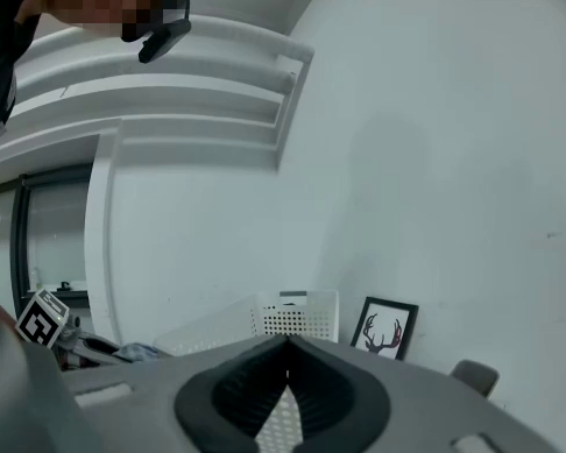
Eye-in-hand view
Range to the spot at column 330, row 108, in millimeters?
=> I'd estimate 636 mm.
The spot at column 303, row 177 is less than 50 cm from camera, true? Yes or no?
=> no
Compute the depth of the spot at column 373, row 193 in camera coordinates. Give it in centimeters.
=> 47 cm or so.
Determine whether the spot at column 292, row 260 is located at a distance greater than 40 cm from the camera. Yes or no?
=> yes
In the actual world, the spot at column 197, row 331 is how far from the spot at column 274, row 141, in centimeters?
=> Somewhere around 120 cm.
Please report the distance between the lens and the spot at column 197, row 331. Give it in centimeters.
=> The spot at column 197, row 331 sits about 28 cm away.
